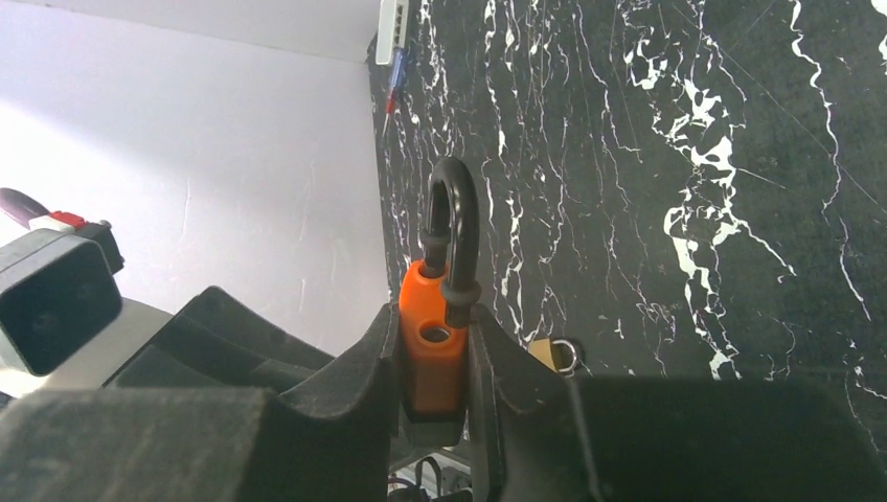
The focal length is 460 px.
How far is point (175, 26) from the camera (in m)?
0.78
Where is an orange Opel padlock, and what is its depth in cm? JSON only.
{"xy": [438, 288], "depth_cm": 13.3}
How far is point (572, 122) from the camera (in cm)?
40.9
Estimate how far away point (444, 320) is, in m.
0.13
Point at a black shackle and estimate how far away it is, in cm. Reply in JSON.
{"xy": [451, 232], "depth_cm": 11.8}
